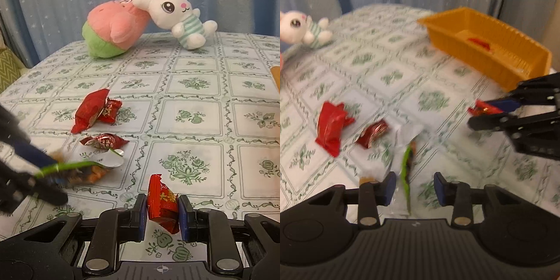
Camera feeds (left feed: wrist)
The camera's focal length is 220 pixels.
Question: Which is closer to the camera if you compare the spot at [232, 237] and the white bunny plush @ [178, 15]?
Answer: The spot at [232, 237].

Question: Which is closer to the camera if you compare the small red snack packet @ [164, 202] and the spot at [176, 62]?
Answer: The small red snack packet @ [164, 202].

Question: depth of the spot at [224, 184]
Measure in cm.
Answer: Roughly 20.2 centimetres.

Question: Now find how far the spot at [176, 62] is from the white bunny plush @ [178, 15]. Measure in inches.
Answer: Roughly 4.7 inches.

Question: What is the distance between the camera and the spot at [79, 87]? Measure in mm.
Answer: Roughly 404 millimetres.

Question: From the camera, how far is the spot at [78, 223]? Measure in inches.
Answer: Roughly 3.3 inches.

